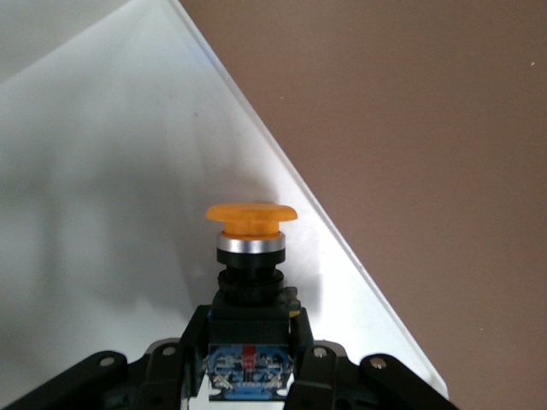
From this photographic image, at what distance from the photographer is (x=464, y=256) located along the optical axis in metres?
0.40

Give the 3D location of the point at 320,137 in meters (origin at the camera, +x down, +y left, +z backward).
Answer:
(-0.080, -0.051, -0.383)

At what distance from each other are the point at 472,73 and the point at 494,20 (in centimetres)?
6.9

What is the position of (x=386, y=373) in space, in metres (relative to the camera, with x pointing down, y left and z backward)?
(0.053, -0.035, -0.103)

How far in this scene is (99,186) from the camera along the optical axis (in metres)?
0.17

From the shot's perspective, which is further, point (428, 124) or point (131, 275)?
point (428, 124)

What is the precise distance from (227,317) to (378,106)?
330 mm

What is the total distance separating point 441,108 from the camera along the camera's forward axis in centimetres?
39.1

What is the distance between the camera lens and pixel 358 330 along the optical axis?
0.615 ft

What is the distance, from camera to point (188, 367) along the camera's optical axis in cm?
11.9

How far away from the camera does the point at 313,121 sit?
0.38 m

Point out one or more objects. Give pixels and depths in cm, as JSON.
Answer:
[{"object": "orange cap", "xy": [251, 217], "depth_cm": 14.6}]

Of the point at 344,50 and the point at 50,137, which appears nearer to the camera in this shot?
the point at 50,137

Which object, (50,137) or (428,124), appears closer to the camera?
(50,137)

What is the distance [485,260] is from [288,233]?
333mm

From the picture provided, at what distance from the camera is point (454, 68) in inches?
15.40

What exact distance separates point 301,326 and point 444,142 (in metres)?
0.34

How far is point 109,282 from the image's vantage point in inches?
7.00
